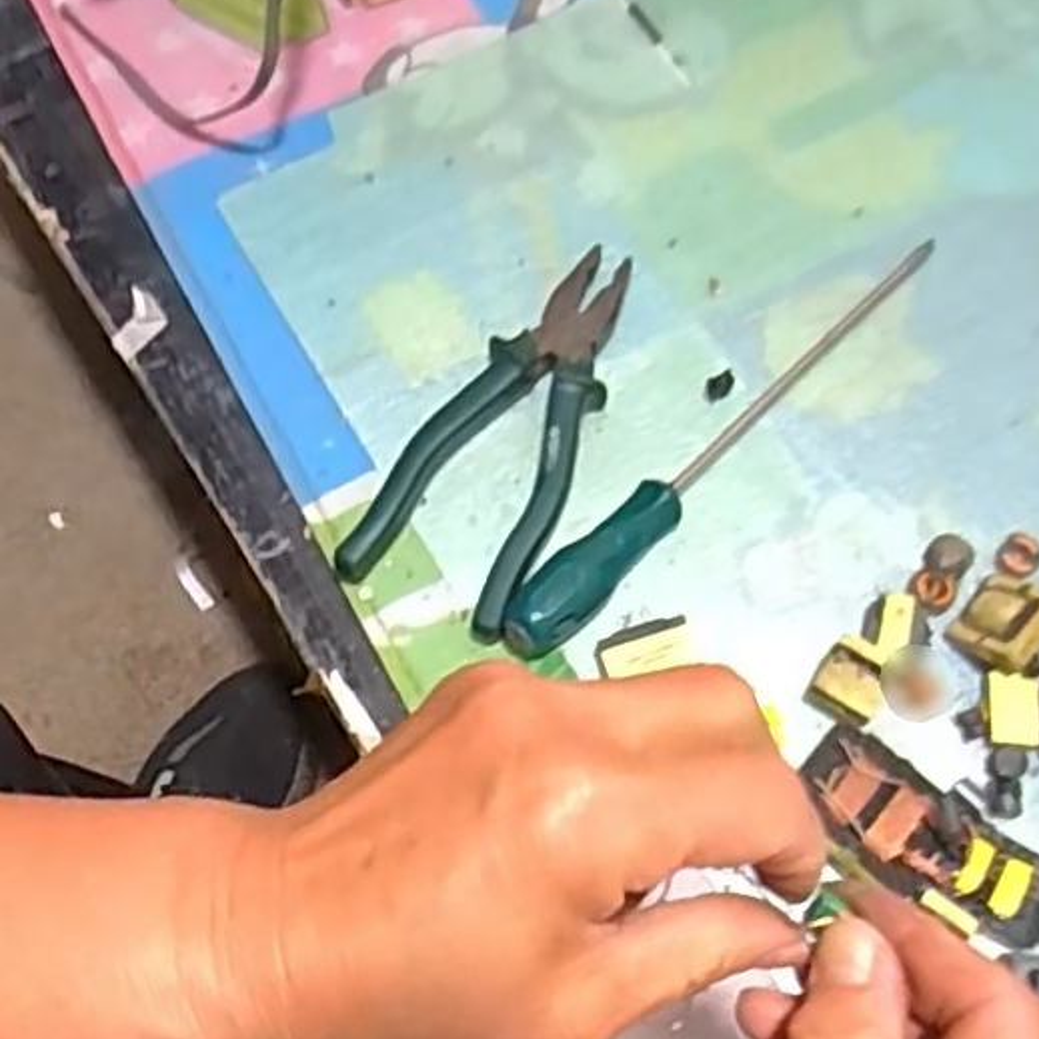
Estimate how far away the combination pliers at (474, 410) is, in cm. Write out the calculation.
Edge pixels: (629, 262), (343, 580)
Real size across the view ≈ 19.5 cm
Size in the image = √((629 − 343)² + (580 − 262)²) = 428 px
Focal length ≈ 1160 px
Distance from the camera = focal length × real size ÷ size in the image = 1160 × 19.5 ÷ 428 = 52.9 cm
